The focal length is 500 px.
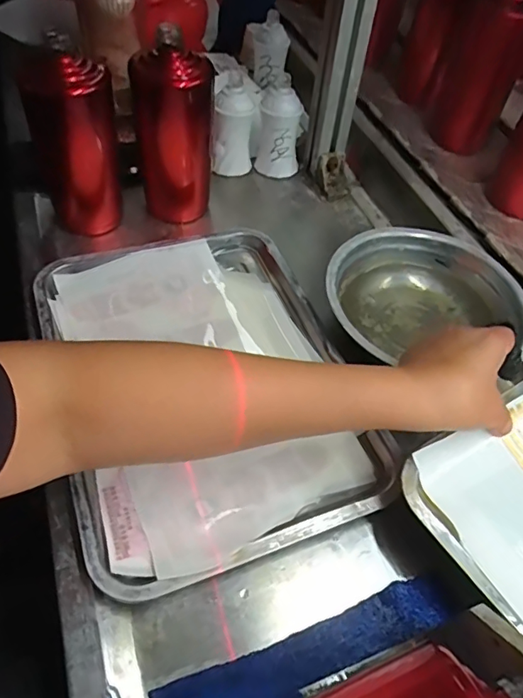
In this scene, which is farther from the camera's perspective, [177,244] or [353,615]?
[177,244]

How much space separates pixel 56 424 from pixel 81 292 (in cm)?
29.2

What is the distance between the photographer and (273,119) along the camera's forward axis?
2.104ft

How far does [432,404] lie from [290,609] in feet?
0.58

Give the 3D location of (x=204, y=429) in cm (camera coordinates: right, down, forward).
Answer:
(-3.3, 4.6, 29.0)

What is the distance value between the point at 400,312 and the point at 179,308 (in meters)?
0.24

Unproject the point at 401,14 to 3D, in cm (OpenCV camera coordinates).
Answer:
(22.8, -54.4, 82.1)

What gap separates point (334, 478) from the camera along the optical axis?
1.351 ft

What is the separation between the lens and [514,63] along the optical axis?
2.167 ft

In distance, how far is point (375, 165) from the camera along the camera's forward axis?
743 millimetres

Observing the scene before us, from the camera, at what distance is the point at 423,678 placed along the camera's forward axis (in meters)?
0.24

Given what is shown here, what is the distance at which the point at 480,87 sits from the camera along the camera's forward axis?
0.69 m

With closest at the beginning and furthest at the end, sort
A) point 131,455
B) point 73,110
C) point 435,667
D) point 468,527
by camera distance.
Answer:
point 435,667
point 131,455
point 468,527
point 73,110

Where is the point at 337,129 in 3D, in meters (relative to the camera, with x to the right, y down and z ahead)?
(0.098, -0.282, 0.646)

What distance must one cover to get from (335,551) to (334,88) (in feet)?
1.69

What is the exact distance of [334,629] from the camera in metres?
0.35

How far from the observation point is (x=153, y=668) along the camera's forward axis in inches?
12.85

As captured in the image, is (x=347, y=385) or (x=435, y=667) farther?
(x=347, y=385)

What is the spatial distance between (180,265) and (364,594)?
359mm

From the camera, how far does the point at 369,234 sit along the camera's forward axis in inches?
21.47

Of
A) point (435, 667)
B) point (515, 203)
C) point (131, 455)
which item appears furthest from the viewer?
point (515, 203)

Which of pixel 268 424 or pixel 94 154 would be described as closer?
pixel 268 424

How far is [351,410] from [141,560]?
0.18 metres
